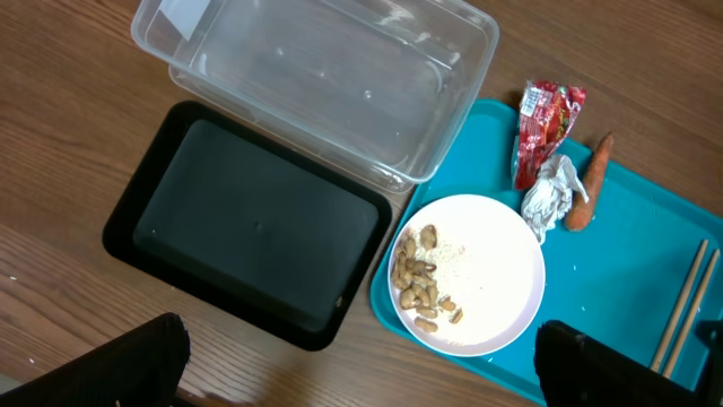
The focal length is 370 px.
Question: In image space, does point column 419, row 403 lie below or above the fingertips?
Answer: Point column 419, row 403 appears below the fingertips in the photo.

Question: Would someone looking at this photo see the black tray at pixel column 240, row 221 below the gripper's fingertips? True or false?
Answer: False.

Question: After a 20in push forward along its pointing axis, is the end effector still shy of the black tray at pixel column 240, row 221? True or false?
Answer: false

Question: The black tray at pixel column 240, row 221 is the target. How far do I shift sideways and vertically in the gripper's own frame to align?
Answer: Move the gripper 5.6in to the left and 5.2in down.

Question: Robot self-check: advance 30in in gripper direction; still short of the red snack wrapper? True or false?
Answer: false

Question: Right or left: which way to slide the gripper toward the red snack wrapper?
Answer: Right for the red snack wrapper.

